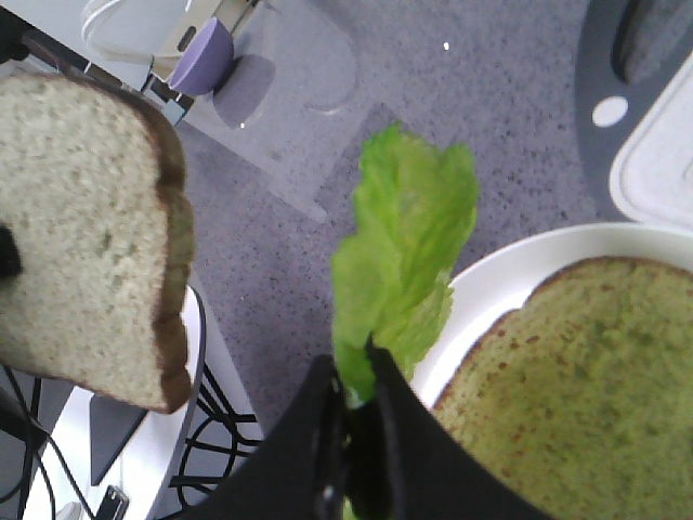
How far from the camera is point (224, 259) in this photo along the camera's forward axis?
0.503 m

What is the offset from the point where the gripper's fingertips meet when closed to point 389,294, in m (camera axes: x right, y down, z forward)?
(0.007, -0.022, 0.001)

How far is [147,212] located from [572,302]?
0.154m

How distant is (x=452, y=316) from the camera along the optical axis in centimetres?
24.9

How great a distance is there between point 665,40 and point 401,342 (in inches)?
8.38

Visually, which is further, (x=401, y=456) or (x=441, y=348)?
(x=441, y=348)

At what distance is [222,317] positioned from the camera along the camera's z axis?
0.451 m

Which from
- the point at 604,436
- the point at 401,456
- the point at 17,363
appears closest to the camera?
the point at 401,456

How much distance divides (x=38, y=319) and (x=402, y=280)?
0.181 m

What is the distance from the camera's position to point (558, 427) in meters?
0.165

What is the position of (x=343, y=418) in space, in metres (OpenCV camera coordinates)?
(0.000, 0.027, 0.085)

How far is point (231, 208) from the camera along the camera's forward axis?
21.74 inches

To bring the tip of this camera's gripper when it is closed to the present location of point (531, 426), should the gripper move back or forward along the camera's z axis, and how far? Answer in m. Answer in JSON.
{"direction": "forward", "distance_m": 0.056}

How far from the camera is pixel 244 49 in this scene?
0.827 meters

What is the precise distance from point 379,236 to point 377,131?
29.5 cm

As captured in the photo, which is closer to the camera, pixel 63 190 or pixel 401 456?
pixel 401 456

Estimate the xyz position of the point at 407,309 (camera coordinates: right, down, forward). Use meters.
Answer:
(0.015, 0.014, 0.125)

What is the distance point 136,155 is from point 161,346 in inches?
2.98

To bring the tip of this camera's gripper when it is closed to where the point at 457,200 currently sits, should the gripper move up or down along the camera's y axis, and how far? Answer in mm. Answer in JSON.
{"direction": "up", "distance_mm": 43}

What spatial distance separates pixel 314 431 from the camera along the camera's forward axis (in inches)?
3.20

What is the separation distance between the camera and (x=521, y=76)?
1.013 ft

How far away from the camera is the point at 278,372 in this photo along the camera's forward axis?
35.0 cm

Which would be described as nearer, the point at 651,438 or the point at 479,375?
the point at 651,438

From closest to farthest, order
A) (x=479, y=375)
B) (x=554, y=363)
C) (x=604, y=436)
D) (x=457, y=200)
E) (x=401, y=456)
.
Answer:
(x=401, y=456), (x=457, y=200), (x=604, y=436), (x=554, y=363), (x=479, y=375)

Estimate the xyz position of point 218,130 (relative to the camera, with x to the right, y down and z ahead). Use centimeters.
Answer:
(-16.9, -15.8, 72.4)

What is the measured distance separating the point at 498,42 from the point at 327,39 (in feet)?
0.895

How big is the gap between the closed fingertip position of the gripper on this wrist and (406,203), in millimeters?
44
